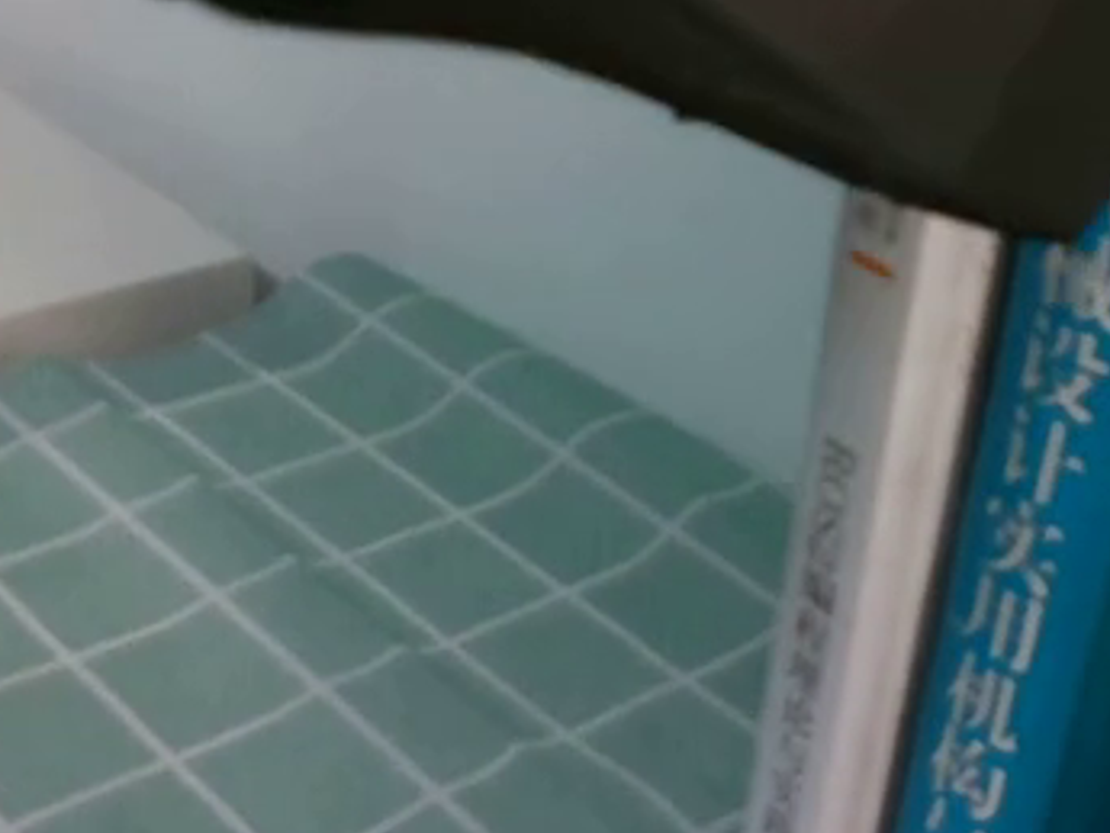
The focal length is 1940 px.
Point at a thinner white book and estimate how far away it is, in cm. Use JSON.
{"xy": [915, 274], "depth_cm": 19.5}
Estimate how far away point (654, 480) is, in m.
0.60
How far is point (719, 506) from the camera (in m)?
0.59
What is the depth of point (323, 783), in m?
0.46
